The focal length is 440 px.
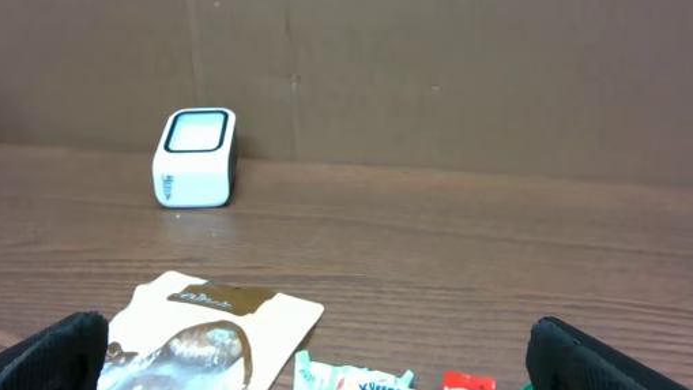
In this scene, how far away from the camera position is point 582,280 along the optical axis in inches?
16.08

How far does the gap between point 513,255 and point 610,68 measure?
268 mm

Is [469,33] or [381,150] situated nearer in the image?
[469,33]

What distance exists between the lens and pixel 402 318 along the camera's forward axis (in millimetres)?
362

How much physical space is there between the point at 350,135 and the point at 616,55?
331 mm

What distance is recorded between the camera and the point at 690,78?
20.45 inches

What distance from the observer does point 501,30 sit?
528mm

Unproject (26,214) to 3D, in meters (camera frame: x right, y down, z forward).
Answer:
(-0.381, 0.024, 0.501)

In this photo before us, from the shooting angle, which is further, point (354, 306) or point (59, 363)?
point (354, 306)

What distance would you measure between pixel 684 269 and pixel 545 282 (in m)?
0.136

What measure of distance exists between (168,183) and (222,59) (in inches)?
8.00

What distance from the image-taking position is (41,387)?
73 mm

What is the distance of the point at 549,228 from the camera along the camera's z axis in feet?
1.595

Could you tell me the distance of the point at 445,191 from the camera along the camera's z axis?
0.561 meters

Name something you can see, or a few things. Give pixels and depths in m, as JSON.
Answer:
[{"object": "pouch", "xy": [207, 355], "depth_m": 0.324}, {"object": "brown cardboard wall", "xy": [433, 42], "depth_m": 0.547}, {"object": "scanner", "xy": [194, 156], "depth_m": 0.505}]

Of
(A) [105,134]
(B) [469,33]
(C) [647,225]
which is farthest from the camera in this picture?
(A) [105,134]

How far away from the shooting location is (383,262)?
1.410ft

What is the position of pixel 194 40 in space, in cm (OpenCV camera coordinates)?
(-21.3, -21.6, 59.4)
